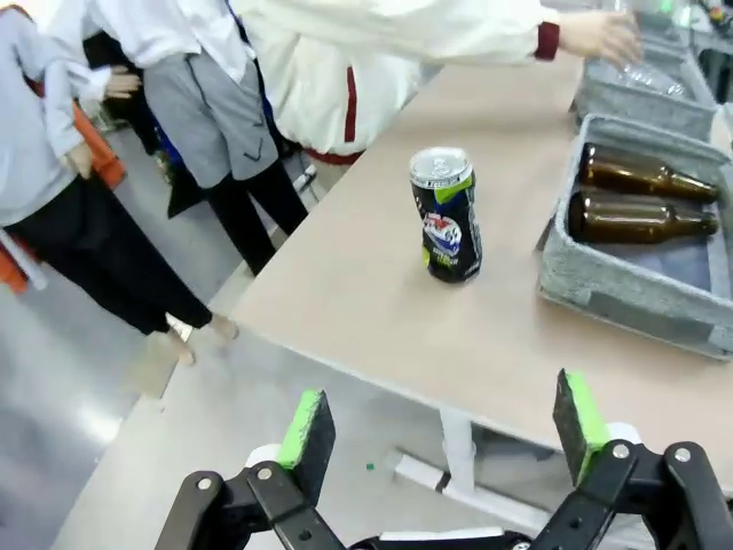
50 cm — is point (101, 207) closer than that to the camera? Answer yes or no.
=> no
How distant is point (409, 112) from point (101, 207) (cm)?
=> 86.6 cm
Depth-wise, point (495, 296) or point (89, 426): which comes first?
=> point (495, 296)
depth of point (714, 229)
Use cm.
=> 36.0 cm
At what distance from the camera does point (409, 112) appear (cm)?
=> 68.1 cm
